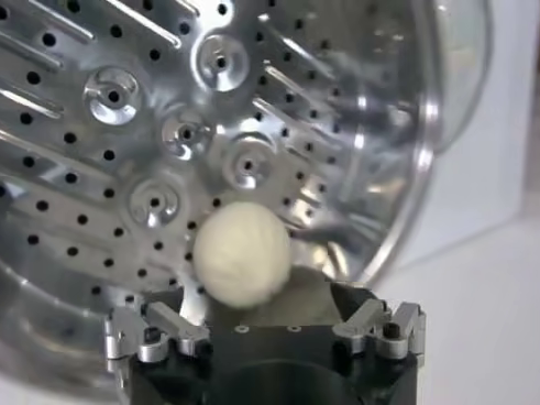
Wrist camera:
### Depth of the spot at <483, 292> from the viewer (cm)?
I'd estimate 52 cm.

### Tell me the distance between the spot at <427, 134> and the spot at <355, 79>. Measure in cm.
~7 cm

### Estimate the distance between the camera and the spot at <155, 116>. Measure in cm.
It's roughly 23 cm from the lens.

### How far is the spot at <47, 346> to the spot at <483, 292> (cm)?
About 54 cm, straight-line.

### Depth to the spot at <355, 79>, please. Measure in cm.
Maybe 28 cm.

